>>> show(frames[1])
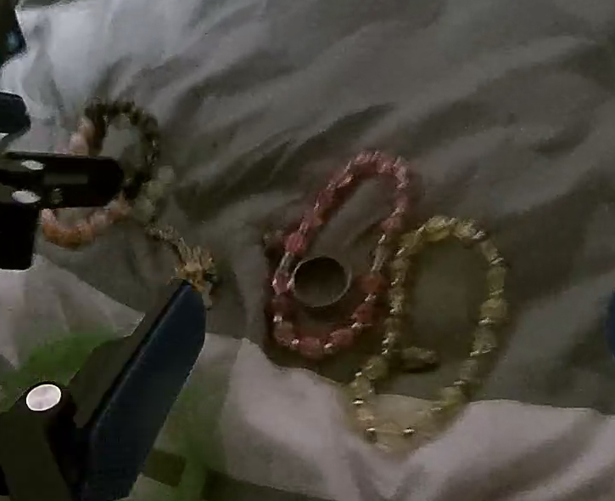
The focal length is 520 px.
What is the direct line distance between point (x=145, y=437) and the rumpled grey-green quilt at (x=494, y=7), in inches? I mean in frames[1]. 9.8
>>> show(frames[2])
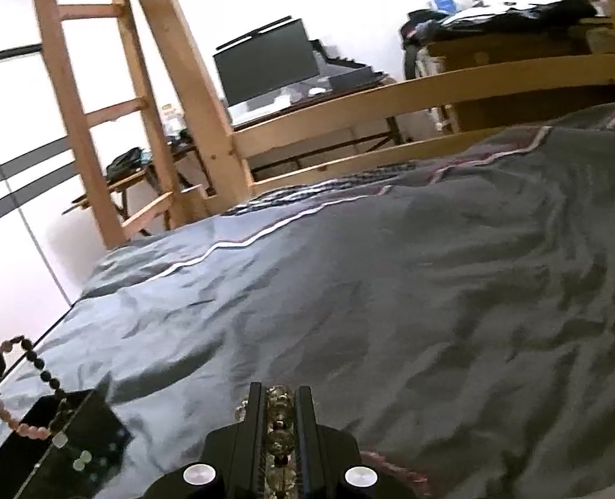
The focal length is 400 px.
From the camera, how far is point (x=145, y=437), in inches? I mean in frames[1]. 3.6
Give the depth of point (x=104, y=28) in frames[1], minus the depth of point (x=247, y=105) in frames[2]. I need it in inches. -68.2
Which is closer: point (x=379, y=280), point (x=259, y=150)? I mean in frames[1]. point (x=379, y=280)
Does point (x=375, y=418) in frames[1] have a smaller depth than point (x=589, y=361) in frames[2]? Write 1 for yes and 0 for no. 1
